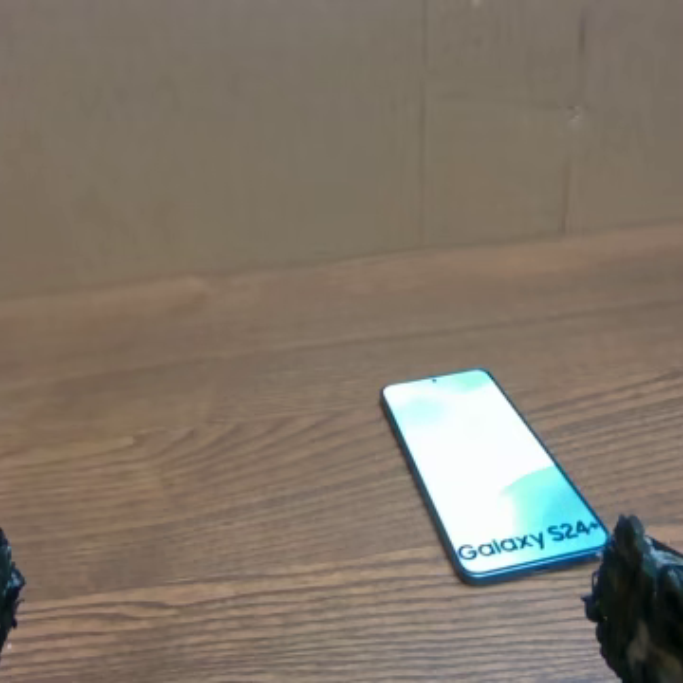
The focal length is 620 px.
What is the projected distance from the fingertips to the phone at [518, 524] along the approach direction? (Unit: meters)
0.160 m
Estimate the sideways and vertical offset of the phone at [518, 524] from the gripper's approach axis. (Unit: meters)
right by 0.099 m; down by 0.140 m
